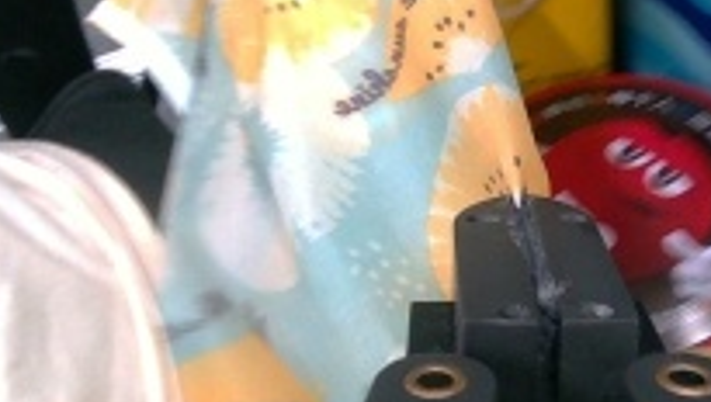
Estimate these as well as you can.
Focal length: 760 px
[INFO] proximity winner the spot at (x=88, y=362) vs the spot at (x=50, y=64): the spot at (x=88, y=362)
[INFO] far object the spot at (x=386, y=74) vs the spot at (x=147, y=175): the spot at (x=147, y=175)
[INFO] Euclidean the spot at (x=150, y=226)–the spot at (x=50, y=64): 24.3 centimetres
[INFO] the spot at (x=150, y=226) distance to camera: 27.9 centimetres
[INFO] the spot at (x=528, y=64) range from camera: 15.0 centimetres
[INFO] the spot at (x=84, y=282) distance from viewpoint: 24.2 centimetres
[INFO] the spot at (x=88, y=362) → the spot at (x=147, y=175) length: 10.4 centimetres
